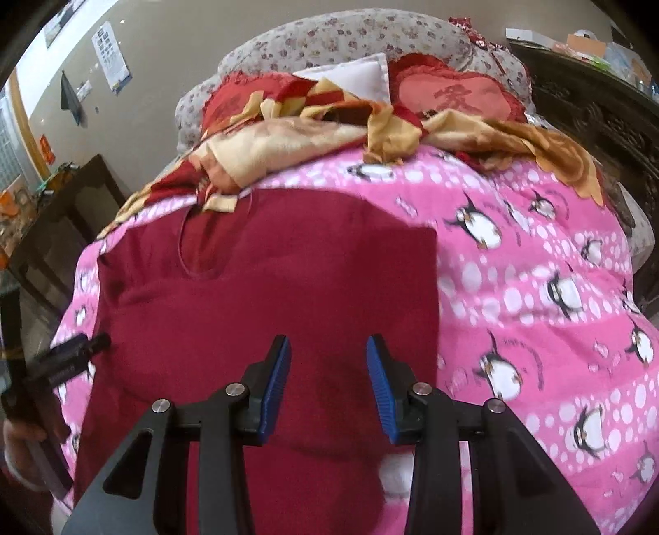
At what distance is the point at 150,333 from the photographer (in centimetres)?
20.7

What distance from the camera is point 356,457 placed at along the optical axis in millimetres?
130

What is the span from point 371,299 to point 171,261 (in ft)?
0.726

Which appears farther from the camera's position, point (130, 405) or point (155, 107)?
point (155, 107)

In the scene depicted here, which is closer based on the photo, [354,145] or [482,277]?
[482,277]

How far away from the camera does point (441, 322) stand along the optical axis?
172 millimetres

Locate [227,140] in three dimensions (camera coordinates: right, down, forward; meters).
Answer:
(-0.139, -0.185, 0.288)

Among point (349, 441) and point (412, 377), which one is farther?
point (349, 441)

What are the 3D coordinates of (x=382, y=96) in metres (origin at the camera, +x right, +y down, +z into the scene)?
(0.146, -0.501, 0.567)

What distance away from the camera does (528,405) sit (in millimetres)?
130

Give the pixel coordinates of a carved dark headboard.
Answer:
[596,115]

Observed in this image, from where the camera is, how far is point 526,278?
0.569 ft

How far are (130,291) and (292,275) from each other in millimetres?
221

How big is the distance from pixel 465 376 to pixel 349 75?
2.407 ft

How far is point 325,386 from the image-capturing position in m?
0.149

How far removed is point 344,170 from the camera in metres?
0.260

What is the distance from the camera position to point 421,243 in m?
0.174

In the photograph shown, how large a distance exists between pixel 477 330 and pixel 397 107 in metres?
0.299
